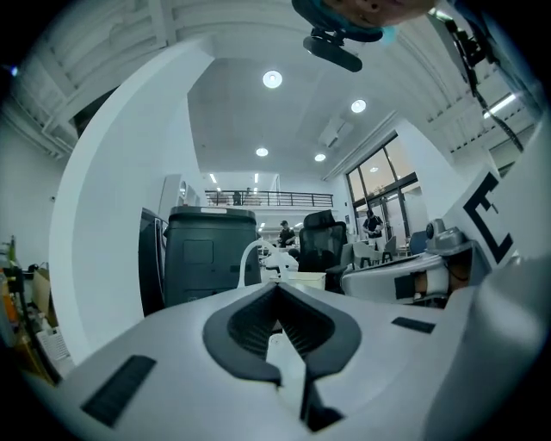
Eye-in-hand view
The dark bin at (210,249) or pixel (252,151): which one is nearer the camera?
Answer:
the dark bin at (210,249)
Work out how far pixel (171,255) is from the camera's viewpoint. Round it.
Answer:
54 centimeters
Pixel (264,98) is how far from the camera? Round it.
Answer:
312 centimeters
